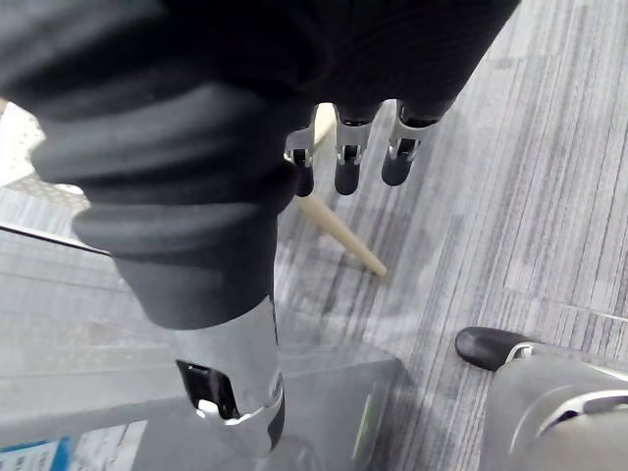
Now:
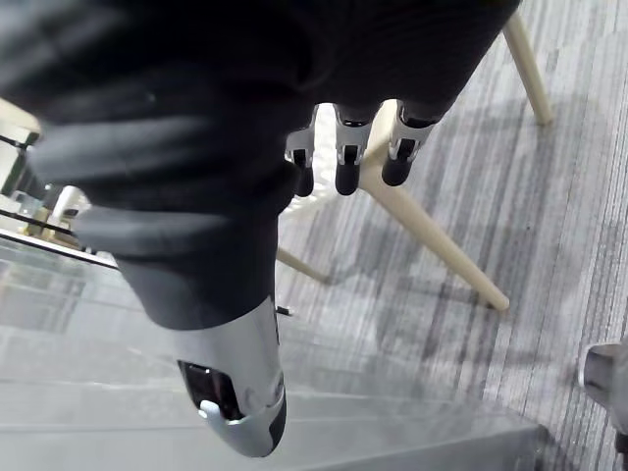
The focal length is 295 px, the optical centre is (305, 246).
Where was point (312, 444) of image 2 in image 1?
hidden
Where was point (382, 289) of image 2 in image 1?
[295, 257]
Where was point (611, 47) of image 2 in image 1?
[484, 73]
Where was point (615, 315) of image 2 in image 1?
[451, 282]
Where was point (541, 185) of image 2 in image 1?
[418, 181]
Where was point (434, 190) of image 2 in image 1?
hidden
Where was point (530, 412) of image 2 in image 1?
[391, 350]
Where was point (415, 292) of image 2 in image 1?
[321, 261]
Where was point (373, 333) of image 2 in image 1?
[285, 294]
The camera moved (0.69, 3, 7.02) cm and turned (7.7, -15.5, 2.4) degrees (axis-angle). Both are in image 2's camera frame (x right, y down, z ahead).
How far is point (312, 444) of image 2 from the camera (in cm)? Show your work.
Same point in image 1: hidden, so can't triangulate
Estimated depth ≈ 16.4 cm
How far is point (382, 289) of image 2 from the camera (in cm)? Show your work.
Same point in image 1: (295, 257)
Lens distortion: small
Without the rotation = (295, 257) rotated by (-7.7, 15.5, -2.4) degrees = (378, 297)
Disparity in y = 297 − 289 = 8 px, too small to triangulate
Estimated depth ≈ 66.2 cm
